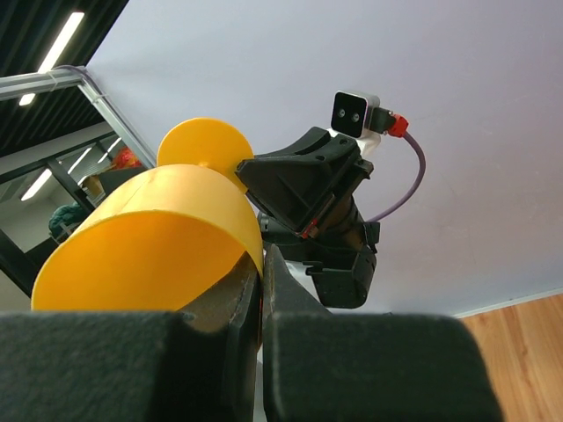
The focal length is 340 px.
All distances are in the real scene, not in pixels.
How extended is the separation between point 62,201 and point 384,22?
469.3cm

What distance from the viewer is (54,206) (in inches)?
165.27

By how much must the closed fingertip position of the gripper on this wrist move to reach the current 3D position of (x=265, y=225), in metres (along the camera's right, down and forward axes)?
(-0.010, 0.001, 0.273)

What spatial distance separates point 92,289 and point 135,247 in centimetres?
2.9

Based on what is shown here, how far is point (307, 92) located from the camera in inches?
26.32

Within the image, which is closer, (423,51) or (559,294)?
(423,51)

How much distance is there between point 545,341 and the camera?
566mm

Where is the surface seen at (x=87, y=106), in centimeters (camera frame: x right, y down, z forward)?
(-225.4, -120.2, 399.4)

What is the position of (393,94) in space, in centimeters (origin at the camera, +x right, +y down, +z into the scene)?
(20.8, -20.7, 61.8)

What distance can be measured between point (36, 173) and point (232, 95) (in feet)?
14.590

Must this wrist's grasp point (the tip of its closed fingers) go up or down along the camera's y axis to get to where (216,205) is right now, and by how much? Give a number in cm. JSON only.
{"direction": "up", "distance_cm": 2.1}

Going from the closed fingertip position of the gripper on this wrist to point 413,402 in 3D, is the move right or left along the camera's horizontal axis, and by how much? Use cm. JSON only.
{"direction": "right", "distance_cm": 1.8}

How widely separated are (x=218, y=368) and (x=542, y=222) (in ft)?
2.530

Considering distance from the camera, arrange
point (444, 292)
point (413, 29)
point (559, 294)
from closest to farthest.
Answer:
point (413, 29)
point (559, 294)
point (444, 292)

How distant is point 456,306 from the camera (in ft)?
2.551

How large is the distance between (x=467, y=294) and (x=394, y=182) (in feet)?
1.043

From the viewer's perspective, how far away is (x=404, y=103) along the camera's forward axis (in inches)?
24.39

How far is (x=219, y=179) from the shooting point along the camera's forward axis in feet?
0.468

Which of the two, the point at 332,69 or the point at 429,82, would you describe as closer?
the point at 429,82

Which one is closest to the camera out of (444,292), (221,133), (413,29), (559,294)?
(221,133)

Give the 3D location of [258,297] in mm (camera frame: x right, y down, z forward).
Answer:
(-6, 27, 105)

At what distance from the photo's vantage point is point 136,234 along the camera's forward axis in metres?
0.162

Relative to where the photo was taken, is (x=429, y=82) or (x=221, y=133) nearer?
(x=221, y=133)

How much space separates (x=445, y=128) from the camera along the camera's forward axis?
0.617 m

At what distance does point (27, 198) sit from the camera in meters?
3.999

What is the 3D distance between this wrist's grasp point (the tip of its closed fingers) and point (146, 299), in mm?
63

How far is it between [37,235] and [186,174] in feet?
15.635
